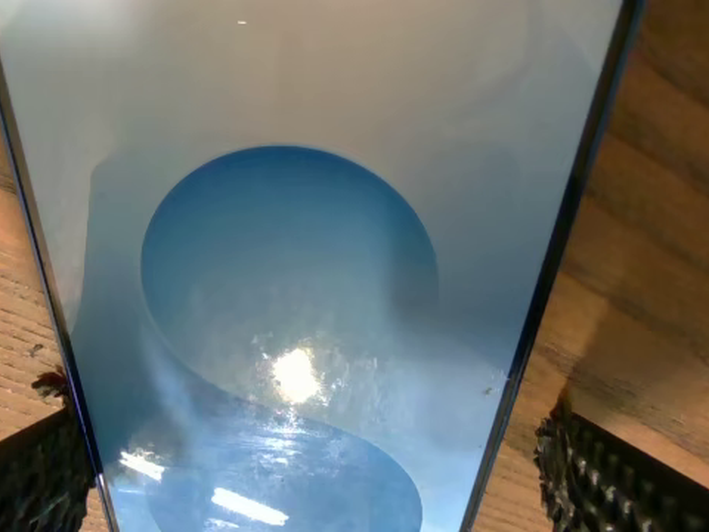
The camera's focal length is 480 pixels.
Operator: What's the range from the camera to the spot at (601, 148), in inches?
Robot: That's 2.8 in.
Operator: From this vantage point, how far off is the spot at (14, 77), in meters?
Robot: Maybe 0.061 m.
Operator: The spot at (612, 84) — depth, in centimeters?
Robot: Roughly 6.6 cm from the viewpoint.
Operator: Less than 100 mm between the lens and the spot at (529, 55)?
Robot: yes
